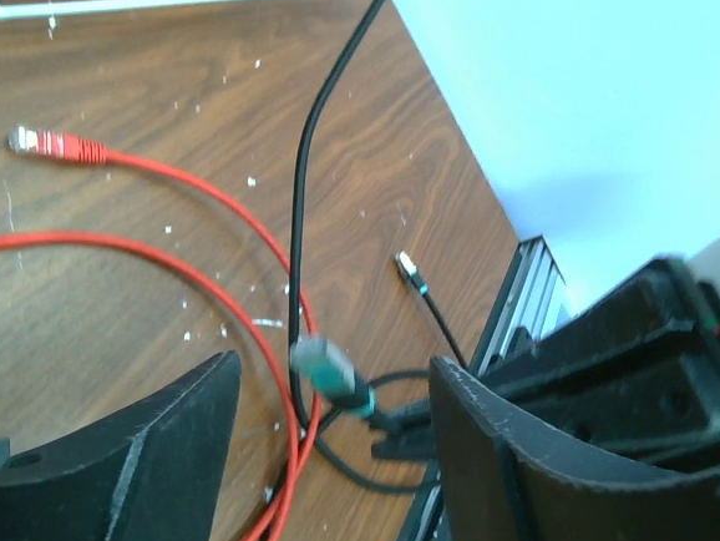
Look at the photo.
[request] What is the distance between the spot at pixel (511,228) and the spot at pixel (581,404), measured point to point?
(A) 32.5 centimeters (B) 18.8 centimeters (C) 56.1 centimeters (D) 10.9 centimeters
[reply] C
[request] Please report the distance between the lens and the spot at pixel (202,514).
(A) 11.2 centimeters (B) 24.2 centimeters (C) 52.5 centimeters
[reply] A
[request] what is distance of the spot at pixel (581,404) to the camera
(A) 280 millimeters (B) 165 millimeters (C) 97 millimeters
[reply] B
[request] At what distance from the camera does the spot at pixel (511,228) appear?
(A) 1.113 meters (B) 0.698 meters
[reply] B
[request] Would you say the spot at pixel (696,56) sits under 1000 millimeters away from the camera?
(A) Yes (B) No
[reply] A
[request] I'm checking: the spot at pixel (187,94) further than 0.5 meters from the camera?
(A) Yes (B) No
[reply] B
